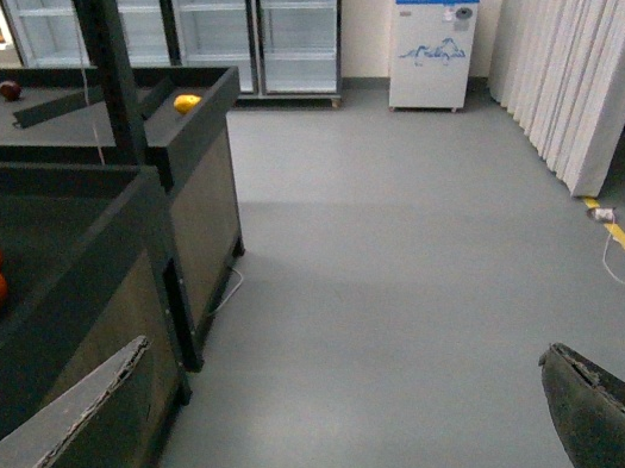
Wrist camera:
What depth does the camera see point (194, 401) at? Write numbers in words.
One thousand two hundred seventy-eight millimetres.
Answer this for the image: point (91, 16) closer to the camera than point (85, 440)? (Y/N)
N.
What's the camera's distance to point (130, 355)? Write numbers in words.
Eighty-eight millimetres.
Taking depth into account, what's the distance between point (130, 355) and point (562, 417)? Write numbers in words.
Eighty-five millimetres.
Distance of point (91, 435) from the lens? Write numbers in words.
Seventy-four millimetres.
